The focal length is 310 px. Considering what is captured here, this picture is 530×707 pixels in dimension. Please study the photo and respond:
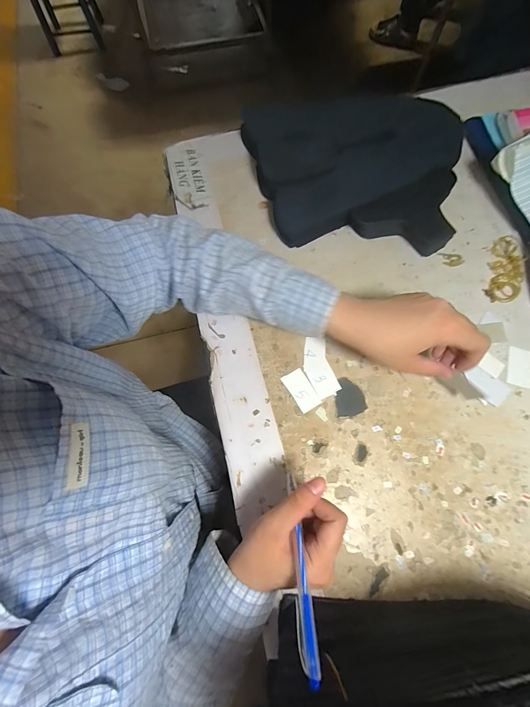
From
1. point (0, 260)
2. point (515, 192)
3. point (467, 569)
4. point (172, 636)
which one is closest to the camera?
point (0, 260)

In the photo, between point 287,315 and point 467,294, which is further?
point 467,294

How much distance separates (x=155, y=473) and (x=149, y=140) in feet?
6.80

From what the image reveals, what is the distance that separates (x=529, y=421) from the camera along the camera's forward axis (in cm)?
32.9

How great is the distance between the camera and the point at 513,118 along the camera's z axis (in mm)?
397

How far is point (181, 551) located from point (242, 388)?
0.16 metres

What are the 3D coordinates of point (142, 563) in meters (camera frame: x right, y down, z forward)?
(-0.085, 0.146, 0.213)

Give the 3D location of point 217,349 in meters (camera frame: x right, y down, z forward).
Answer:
(-0.055, -0.004, 0.354)

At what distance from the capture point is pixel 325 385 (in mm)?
342

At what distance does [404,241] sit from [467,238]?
0.08 m

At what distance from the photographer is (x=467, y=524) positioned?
0.30 m

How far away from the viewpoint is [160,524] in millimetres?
233

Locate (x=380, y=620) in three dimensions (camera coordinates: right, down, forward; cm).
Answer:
(9.5, 22.1, 25.3)

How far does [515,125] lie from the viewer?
1.293 ft

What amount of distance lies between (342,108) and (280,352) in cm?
34.4

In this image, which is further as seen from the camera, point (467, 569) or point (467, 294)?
point (467, 294)

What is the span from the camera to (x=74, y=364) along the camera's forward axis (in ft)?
0.79

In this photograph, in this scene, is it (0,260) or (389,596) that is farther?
(389,596)

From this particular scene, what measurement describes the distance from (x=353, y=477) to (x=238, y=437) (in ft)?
0.41

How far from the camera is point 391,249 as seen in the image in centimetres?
39.9

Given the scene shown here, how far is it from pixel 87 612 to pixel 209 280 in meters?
0.26

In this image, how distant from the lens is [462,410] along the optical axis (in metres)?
0.33

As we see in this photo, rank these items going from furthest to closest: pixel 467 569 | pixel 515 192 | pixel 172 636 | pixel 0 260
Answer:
pixel 515 192, pixel 467 569, pixel 172 636, pixel 0 260
